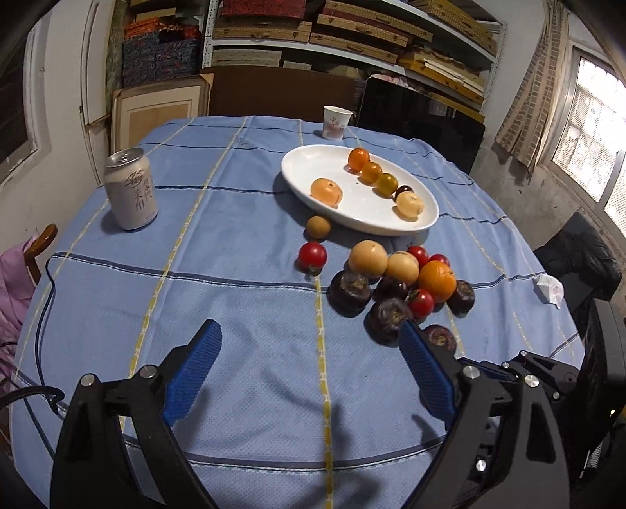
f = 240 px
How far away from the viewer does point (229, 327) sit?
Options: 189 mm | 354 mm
189 mm
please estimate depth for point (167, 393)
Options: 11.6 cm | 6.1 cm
6.1 cm
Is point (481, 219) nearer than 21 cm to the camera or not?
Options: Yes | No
No
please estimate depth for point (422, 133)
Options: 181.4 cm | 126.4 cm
126.4 cm
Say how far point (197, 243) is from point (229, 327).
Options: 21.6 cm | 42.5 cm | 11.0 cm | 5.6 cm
11.0 cm
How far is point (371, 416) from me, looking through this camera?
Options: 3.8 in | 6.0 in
6.0 in
